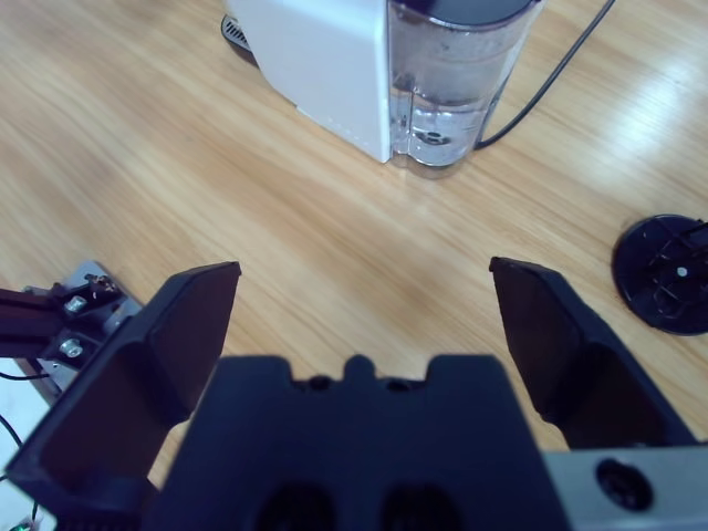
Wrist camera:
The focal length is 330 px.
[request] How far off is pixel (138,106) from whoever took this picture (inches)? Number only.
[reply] 15.4
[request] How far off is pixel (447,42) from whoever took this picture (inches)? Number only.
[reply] 7.3
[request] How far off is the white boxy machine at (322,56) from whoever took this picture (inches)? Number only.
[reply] 10.2
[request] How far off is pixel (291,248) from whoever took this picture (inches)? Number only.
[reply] 13.2
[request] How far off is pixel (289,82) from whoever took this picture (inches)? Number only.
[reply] 13.2
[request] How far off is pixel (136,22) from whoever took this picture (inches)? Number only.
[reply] 16.7
